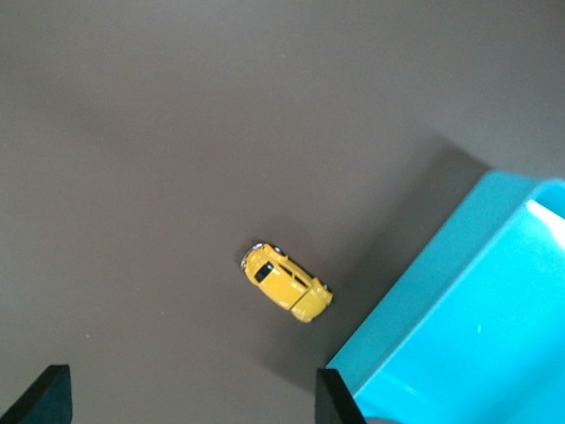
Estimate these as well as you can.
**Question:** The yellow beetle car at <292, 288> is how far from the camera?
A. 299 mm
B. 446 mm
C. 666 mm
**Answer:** B.

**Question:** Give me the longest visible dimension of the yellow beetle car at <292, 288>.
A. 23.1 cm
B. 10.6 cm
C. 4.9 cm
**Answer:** B.

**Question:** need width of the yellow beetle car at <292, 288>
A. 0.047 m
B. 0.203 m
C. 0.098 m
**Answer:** A.

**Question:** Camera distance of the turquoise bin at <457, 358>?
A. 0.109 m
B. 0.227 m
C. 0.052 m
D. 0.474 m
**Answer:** D.

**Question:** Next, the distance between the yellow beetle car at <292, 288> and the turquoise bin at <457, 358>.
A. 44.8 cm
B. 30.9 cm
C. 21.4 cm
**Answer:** C.

